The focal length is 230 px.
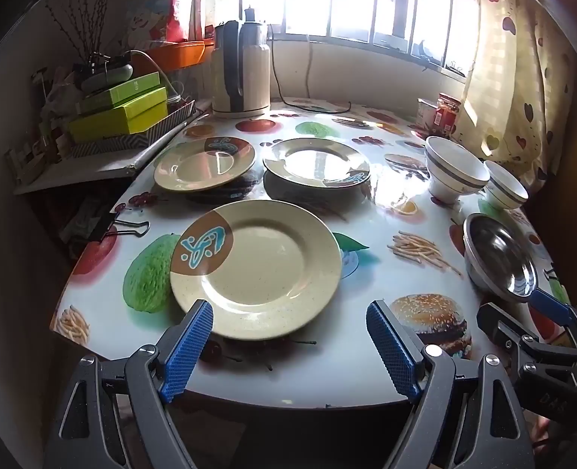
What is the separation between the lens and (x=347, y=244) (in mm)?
223

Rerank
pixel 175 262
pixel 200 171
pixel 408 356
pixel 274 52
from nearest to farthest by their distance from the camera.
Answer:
1. pixel 408 356
2. pixel 175 262
3. pixel 200 171
4. pixel 274 52

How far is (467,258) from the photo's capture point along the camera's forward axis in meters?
0.198

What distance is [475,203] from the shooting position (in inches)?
11.71

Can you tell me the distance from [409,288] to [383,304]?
0.113 metres

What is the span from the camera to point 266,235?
22.2cm

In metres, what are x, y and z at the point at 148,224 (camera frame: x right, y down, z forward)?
(-0.162, -0.013, 0.231)

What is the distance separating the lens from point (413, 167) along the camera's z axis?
351 mm

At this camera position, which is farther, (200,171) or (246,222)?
(200,171)

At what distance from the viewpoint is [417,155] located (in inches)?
15.48

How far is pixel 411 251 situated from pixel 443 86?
0.771 m

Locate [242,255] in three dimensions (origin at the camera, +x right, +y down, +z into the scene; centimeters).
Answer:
(-4.1, 1.9, 20.5)

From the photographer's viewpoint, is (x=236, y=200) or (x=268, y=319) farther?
(x=236, y=200)

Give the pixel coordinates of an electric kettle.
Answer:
(241, 68)

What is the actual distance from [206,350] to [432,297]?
0.655ft

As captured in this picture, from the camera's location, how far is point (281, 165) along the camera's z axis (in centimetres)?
29.3

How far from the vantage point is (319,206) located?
10.21 inches

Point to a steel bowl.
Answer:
(500, 258)

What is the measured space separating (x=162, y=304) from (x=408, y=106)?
2.868ft
